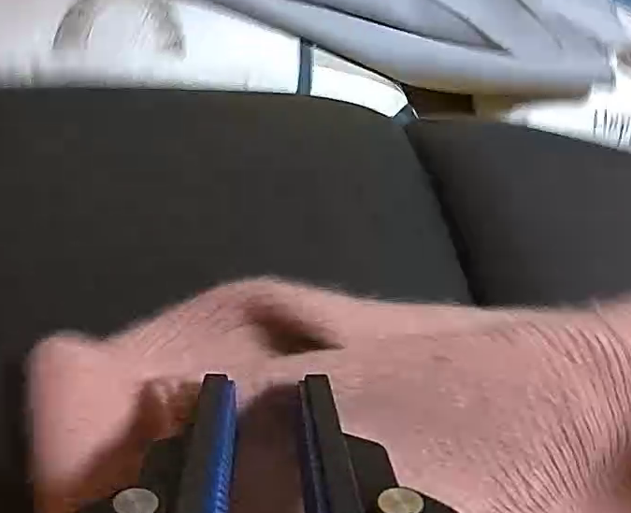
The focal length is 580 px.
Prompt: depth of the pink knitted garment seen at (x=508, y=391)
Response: roughly 13.4 centimeters

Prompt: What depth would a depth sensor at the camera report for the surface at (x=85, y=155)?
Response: roughly 21.9 centimeters

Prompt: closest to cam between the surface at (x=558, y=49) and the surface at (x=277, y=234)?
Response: the surface at (x=277, y=234)

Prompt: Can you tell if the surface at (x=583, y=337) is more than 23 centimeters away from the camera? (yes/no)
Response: no

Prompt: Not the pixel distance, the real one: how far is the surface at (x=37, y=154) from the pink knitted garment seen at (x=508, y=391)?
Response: roughly 19.4 centimeters

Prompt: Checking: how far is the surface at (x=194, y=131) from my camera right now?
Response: roughly 24.2 centimeters

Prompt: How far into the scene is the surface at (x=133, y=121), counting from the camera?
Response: roughly 23.8 centimeters

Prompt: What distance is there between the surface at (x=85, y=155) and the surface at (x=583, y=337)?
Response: roughly 19.3 centimeters

